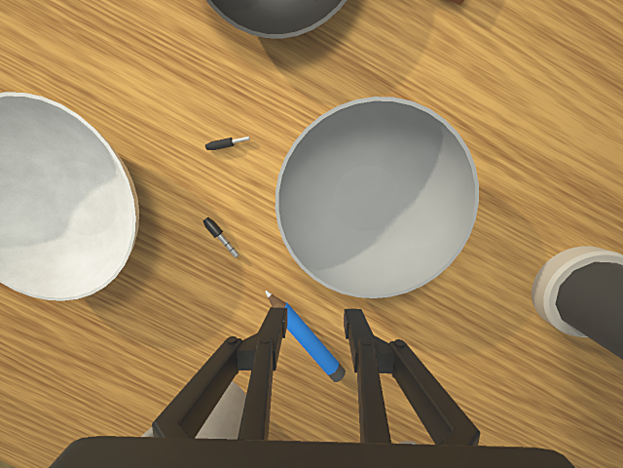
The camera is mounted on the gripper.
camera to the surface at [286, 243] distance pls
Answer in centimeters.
24.0
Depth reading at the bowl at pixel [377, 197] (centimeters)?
27.6
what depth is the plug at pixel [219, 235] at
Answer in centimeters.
29.1
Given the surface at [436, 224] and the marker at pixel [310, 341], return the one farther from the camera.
marker at pixel [310, 341]
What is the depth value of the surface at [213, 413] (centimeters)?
29.3
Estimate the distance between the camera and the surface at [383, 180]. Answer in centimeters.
27.2
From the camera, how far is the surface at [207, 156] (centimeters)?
28.2
